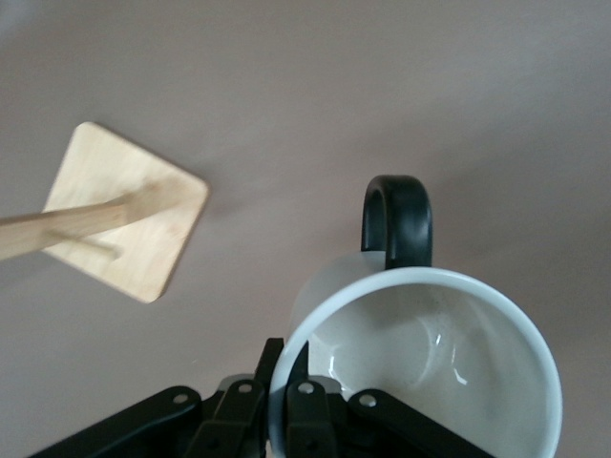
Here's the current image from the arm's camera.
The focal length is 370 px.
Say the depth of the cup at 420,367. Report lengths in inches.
7.3

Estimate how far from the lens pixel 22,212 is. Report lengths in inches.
17.2

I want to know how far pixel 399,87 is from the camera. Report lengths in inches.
15.6

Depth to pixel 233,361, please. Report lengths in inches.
17.9

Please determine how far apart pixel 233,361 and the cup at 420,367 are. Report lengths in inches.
12.6

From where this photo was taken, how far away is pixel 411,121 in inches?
15.8

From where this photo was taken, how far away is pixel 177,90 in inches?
16.0

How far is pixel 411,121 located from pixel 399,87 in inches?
1.5

